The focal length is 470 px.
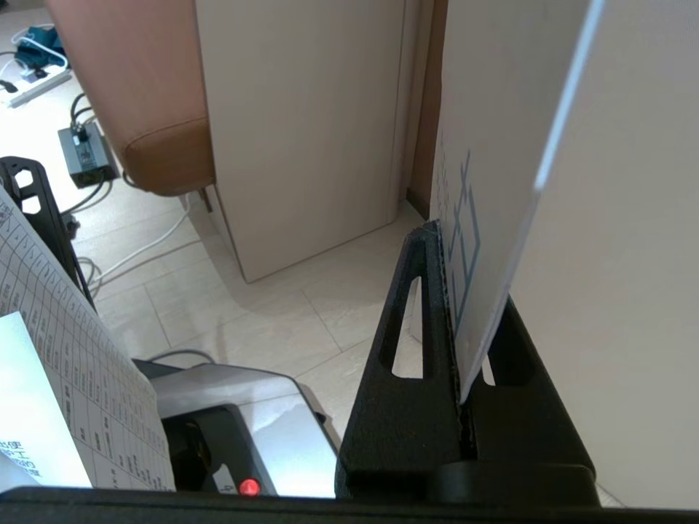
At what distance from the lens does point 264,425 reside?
2.341 ft

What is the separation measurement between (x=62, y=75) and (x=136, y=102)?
1.04 meters

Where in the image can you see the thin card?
(496, 183)

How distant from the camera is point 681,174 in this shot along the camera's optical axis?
15.76 inches

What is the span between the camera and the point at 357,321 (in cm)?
104.5

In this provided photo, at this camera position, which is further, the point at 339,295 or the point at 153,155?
the point at 339,295

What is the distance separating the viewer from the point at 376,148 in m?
1.04

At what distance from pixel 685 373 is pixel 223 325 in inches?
34.60

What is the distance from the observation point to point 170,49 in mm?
955

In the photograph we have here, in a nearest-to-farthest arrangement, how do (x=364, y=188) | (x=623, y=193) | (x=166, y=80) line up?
(x=623, y=193), (x=166, y=80), (x=364, y=188)

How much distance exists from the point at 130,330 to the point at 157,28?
645 mm

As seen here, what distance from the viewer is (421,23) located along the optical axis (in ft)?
2.86

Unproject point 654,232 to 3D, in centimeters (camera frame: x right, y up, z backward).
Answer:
(31.1, 3.0, -45.2)

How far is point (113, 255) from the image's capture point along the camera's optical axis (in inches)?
47.89

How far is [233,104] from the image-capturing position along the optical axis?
0.81 metres

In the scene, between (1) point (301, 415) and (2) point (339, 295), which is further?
(2) point (339, 295)

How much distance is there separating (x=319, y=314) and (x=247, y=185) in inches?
12.78

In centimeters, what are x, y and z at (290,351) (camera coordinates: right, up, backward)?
(-12.4, -19.0, -102.3)
